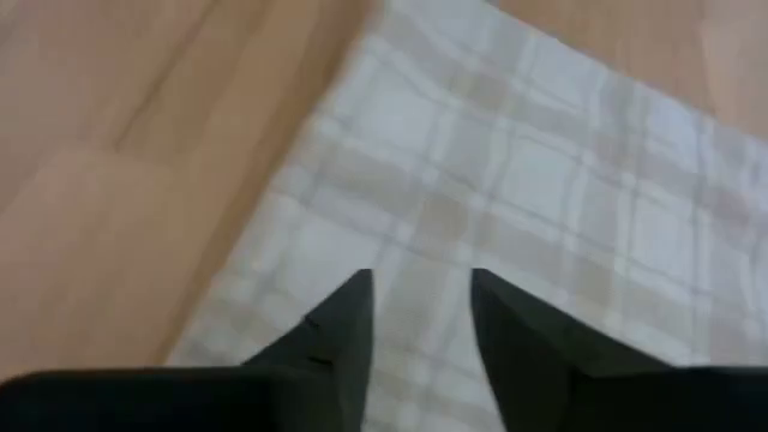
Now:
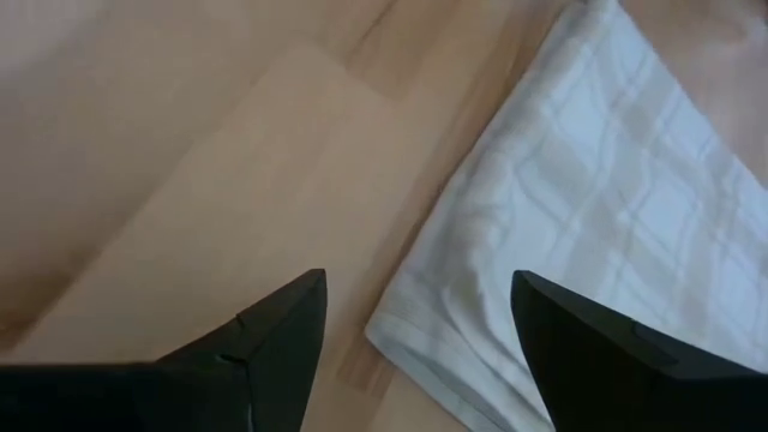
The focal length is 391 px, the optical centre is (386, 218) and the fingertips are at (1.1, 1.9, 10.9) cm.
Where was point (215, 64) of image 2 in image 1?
out of view
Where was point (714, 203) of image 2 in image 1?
[616, 143]
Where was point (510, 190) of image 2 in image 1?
[295, 225]
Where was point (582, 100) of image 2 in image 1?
[398, 93]
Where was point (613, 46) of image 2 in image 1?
[421, 22]
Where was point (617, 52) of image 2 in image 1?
[430, 25]
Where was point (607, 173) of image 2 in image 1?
[437, 163]
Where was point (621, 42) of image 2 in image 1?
[431, 15]
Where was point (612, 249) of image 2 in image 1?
[458, 242]
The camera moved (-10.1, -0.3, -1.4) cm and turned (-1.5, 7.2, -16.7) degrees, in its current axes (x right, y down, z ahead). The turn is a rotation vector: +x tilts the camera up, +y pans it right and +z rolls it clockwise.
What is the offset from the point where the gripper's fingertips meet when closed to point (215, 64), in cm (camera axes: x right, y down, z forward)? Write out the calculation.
Match in image 1: out of view, so can't triangulate
Depth ≈ 12.7 cm
Right of the camera = (x − centre x) × depth ÷ focal length = (215 − 386) × 12.7 ÷ 391 = -5.6 cm
Down from the camera = (y − centre y) × depth ÷ focal length = (64 − 218) × 12.7 ÷ 391 = -5.0 cm
From the fingertips = (right, down, depth) − fingertips = (-5.6, -5.0, 12.7) − (1.1, 1.9, 10.9) = (-6.7, -6.9, 1.8) cm
Between the fingers? no
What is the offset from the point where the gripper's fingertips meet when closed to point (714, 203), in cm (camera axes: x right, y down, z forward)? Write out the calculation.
Match in image 1: (616, 143)
Lens distortion: small
Without the rotation = (616, 143) rotated by (1.5, -7.2, 16.7) degrees = (567, 196)
Shift in x = 567 − 714 = -147 px
Pixels from centre = 567 − 386 = 181 px
Depth = (focal length × move right − pixels from centre × move ahead) ÷ shift = (391 × (-10.1) − 181 × (-1.4)) ÷ (-147) = (-3949.1 − (-253.4)) ÷ (-147) = -3695.7 ÷ (-147) = 25.1 cm
Right of the camera ≈ 21.3 cm
Down from the camera ≈ -1.0 cm
From the fingertips = (right, down, depth) − fingertips = (21.3, -1.0, 25.1) − (1.1, 1.9, 10.9) = (20.2, -2.9, 14.2) cm
Between the fingers? no
